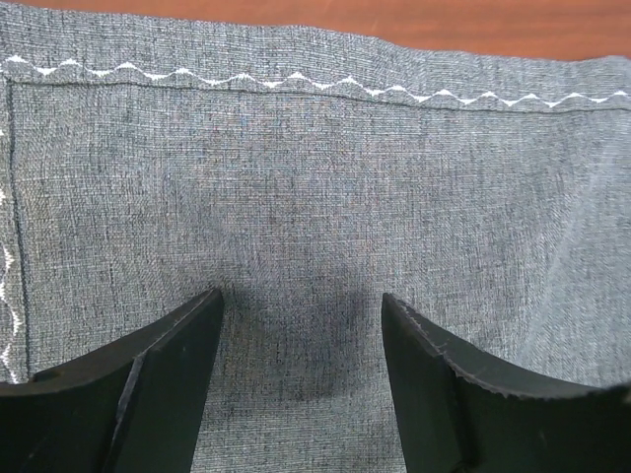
[request] Given 4 inches, is the surface at (286, 317) nearer the camera than that?
[reply] no
[request] distance camera the surface at (95, 101)
I need it in inches.
[reply] 5.6 inches
[request] Estimate the camera's range to the surface at (289, 107). I need it in inches.
[reply] 6.1 inches
[request] I want to know how far the surface at (178, 281) is from the camera. I need it in inches.
[reply] 5.8 inches
